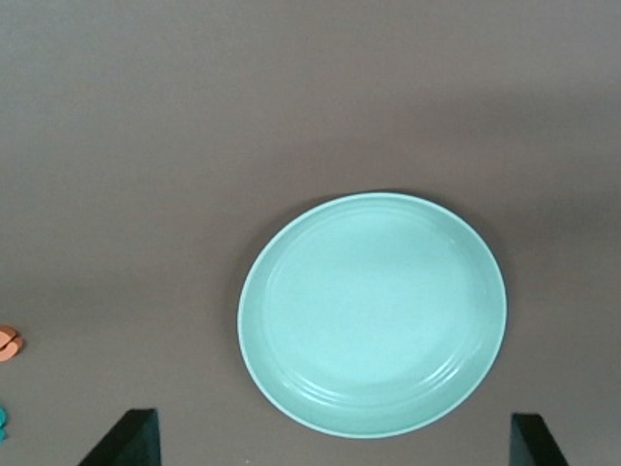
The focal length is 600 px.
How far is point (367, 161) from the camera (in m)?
0.428
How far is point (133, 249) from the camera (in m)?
0.428
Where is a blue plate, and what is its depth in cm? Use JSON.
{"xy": [373, 300], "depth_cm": 45.6}
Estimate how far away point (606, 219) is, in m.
0.459
